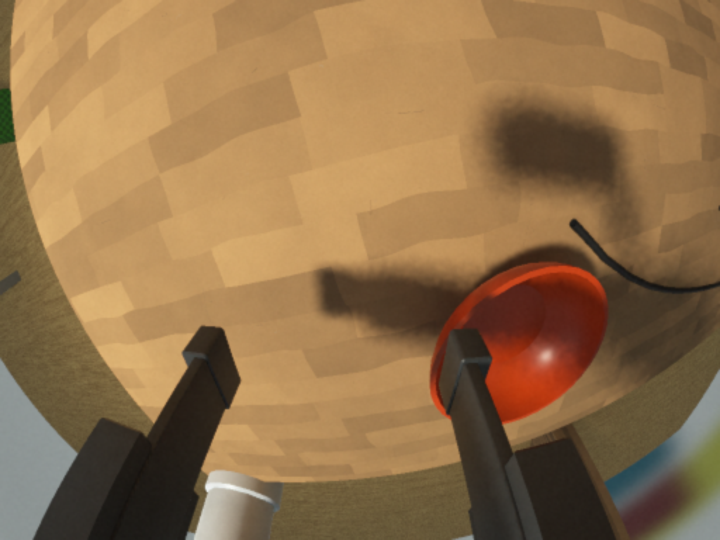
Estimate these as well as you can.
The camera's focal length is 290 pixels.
- the bowl at (530, 333) distance from lens: 15.9 cm
- viewer distance to the spot at (94, 315): 15.8 cm
- further back: the spot at (401, 459) or the spot at (366, 266): The spot at (401, 459)
- distance camera to the spot at (329, 151): 12.0 cm
- camera depth of the spot at (606, 393): 20.4 cm
- measured depth of the spot at (318, 116): 11.4 cm
- the spot at (100, 110) camera distance: 10.1 cm
